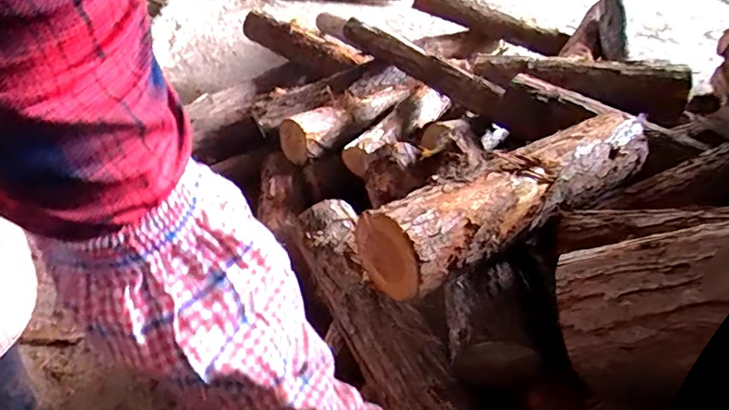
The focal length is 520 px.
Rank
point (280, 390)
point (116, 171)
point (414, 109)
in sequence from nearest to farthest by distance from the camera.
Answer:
1. point (116, 171)
2. point (280, 390)
3. point (414, 109)

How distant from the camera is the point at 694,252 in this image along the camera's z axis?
0.459 metres

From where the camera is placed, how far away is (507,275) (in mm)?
701

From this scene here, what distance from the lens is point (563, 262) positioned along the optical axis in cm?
53.7

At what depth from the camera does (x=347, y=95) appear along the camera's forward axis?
4.214 ft

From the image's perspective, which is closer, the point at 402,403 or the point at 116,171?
the point at 116,171

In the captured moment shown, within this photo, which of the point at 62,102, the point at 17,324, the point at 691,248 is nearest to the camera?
the point at 62,102

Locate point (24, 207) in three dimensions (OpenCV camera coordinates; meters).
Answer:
(-0.138, 0.001, 0.213)

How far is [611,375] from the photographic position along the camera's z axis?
49.8 cm

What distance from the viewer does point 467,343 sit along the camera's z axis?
0.633 meters

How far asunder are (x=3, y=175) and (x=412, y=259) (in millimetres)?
413

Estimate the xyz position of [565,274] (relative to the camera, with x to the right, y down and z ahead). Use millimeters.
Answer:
(200, 69, 522)

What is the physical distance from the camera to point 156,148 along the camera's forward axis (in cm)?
22.6

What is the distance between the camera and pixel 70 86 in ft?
0.598

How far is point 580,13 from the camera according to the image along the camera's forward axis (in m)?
2.176

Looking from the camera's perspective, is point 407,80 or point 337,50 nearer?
point 407,80

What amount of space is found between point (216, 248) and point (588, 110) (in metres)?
0.864

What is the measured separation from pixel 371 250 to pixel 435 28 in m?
1.594

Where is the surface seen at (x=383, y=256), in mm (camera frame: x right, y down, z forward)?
(22, 59, 601)

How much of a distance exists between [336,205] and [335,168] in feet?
1.140

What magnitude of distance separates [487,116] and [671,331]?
785 millimetres

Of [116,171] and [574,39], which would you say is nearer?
[116,171]

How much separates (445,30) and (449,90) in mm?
840
